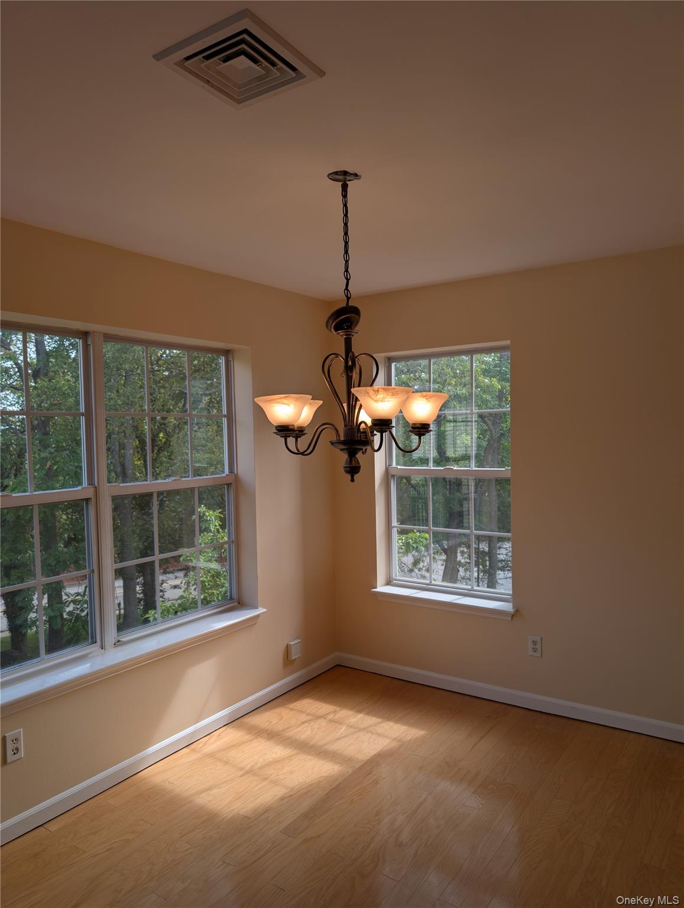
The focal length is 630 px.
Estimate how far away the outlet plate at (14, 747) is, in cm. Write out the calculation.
Edges: (12, 731), (13, 762)
Actual span: about 12.1 cm
Span in pixels = sqrt((13 - 12)^2 + (762 - 731)^2) = 31 px
Distance = focal length * actual span / span in pixels = 630 * 12.1 / 31 = 245.9 cm
